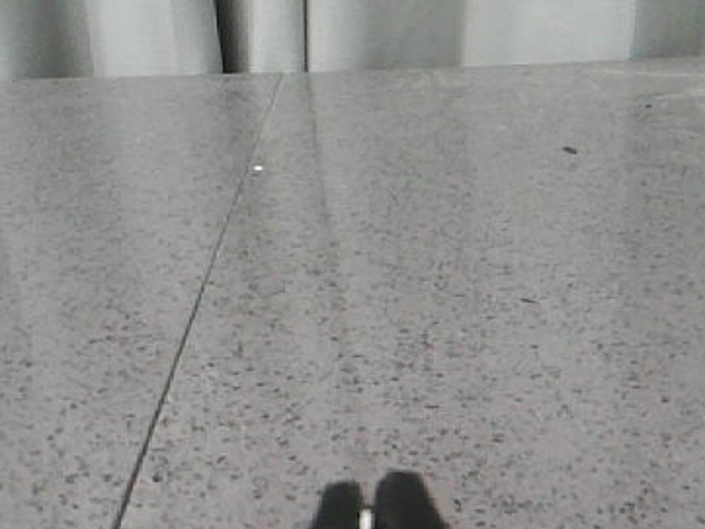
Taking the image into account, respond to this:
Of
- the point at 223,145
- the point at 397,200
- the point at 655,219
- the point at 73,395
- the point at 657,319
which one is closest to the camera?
the point at 73,395

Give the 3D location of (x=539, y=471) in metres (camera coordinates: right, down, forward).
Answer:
(0.051, 0.056, 0.258)

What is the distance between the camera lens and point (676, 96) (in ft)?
1.893

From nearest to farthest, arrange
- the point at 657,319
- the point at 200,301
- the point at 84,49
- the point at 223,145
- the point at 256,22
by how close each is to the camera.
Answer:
the point at 657,319 → the point at 200,301 → the point at 223,145 → the point at 256,22 → the point at 84,49

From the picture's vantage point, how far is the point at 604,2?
659 mm

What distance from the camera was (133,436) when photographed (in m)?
0.283

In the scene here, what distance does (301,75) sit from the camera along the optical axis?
0.662 m

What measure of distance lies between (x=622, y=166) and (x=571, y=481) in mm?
254

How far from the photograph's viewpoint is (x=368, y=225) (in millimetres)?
421

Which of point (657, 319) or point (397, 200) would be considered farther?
point (397, 200)

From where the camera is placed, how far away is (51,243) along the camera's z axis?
0.418 meters

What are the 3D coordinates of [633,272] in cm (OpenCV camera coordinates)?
(10.7, 0.3, 36.6)

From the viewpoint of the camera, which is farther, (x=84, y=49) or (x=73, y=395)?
(x=84, y=49)

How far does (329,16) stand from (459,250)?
0.316m

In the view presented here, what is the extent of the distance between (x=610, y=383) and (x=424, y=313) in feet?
0.243

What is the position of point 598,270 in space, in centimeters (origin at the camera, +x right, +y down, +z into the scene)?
(9.4, 0.2, 36.8)

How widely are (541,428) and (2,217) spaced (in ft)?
0.928

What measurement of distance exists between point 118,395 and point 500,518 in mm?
129

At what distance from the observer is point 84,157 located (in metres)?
0.522

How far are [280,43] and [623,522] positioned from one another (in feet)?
1.631

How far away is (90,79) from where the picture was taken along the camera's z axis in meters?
0.673

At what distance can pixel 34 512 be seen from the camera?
253mm

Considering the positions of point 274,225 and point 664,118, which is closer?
point 274,225
